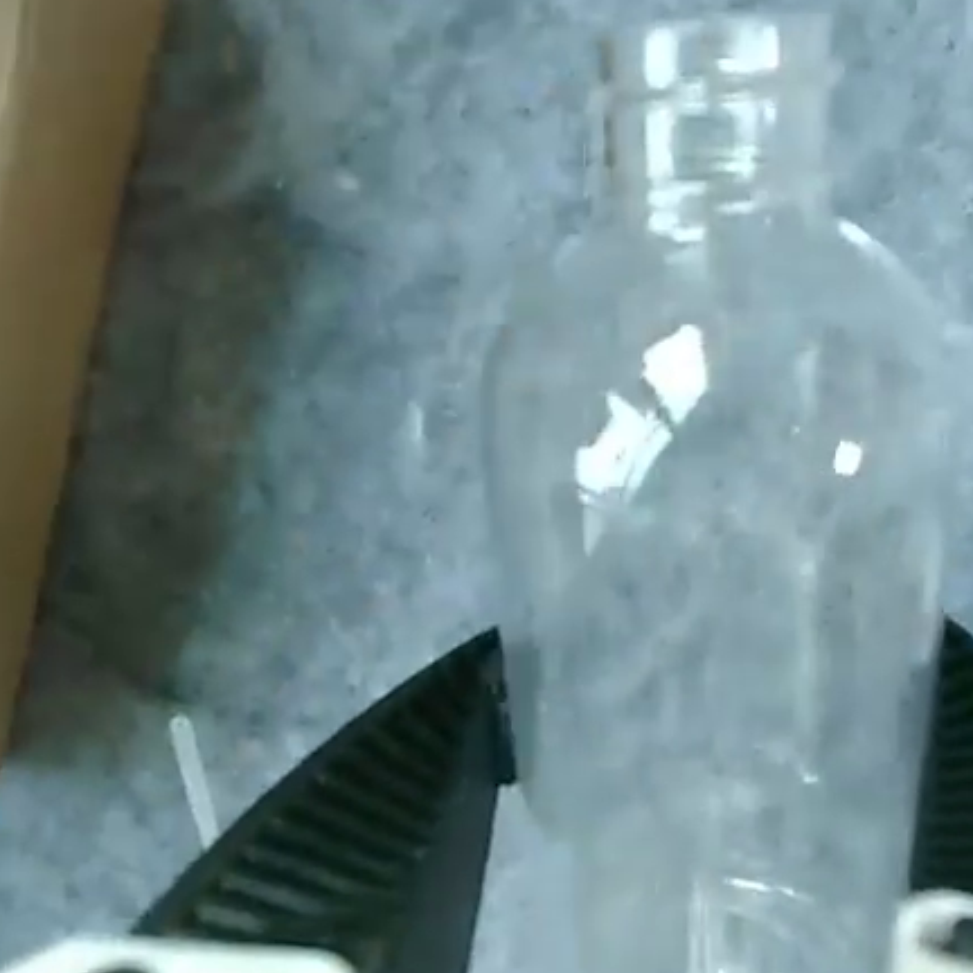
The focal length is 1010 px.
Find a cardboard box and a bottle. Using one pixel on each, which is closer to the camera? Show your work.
Cardboard box: pixel (5, 70), depth ≈ 9.8 cm
Bottle: pixel (715, 426), depth ≈ 13.7 cm
Comparison: 9.8 < 13.7
Answer: cardboard box
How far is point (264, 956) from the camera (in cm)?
7.6
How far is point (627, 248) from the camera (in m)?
0.134
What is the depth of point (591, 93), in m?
0.131
